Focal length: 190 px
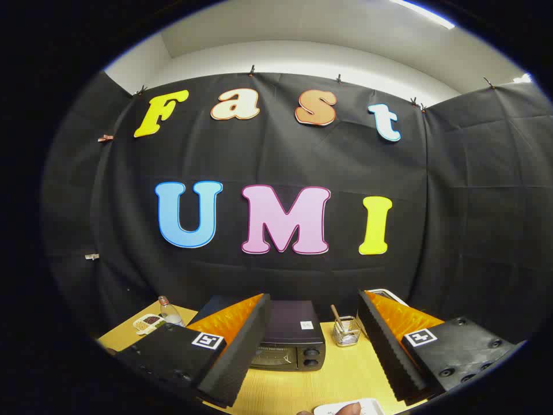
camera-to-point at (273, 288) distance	708 millimetres
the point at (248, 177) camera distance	735 millimetres
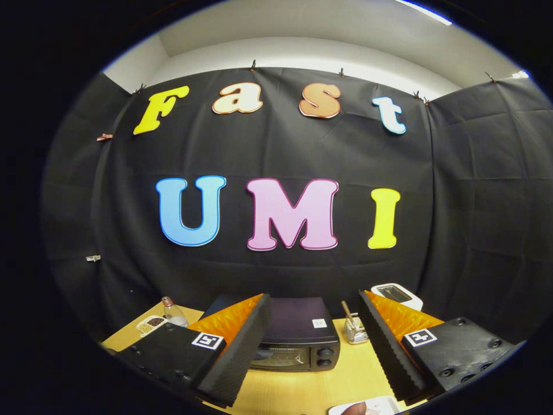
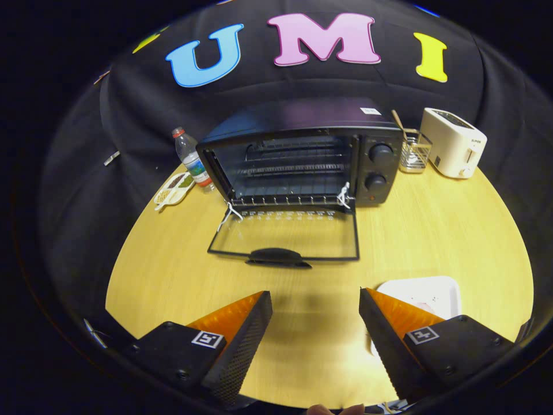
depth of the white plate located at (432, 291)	194 millimetres
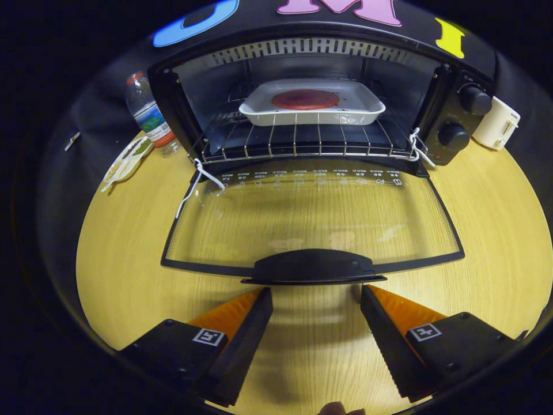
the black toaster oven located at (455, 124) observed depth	108 millimetres
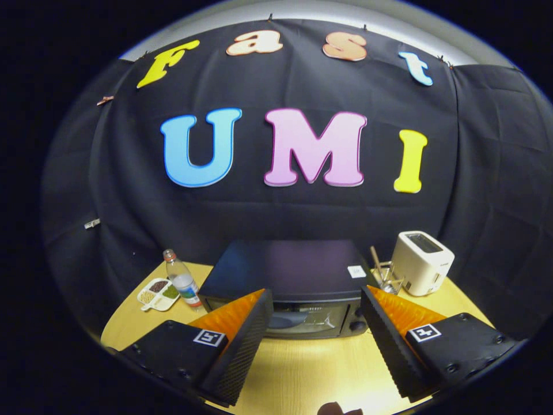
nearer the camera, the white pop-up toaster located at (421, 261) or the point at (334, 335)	The point at (334, 335)
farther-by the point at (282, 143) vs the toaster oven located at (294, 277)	292 millimetres
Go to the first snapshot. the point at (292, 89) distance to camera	747 millimetres
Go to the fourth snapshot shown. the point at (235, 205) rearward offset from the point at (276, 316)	73 millimetres
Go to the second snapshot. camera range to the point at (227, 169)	705 millimetres
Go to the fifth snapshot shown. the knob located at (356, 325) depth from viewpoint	279 millimetres
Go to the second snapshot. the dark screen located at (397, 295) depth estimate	480 millimetres
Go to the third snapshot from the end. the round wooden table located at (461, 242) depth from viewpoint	227 millimetres
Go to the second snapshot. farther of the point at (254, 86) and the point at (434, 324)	The point at (254, 86)
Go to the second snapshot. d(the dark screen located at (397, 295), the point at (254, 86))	1162 millimetres
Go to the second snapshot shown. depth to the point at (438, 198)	675 millimetres
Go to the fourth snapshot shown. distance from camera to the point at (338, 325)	124 millimetres
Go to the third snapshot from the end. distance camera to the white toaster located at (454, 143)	266 millimetres
